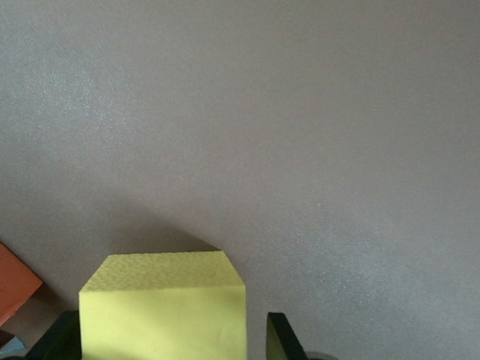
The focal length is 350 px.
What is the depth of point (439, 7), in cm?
18.4
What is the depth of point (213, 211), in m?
0.19
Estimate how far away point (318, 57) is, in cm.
18.2
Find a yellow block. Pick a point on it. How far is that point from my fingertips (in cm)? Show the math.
Where the fingertips would meet: pixel (173, 337), depth: about 16.4 cm
Yellow block: pixel (163, 322), depth: about 12.5 cm
Ahead = object depth - fingertip depth = 12.5 - 16.4 = -3.9 cm
Right of the fingertips: about -0.1 cm
Down from the fingertips: about -2.0 cm
Distance = sqrt(ahead^2 + right^2 + down^2) = sqrt((-3.9)^2 + (-0.1)^2 + (-2.0)^2) = 4.4 cm
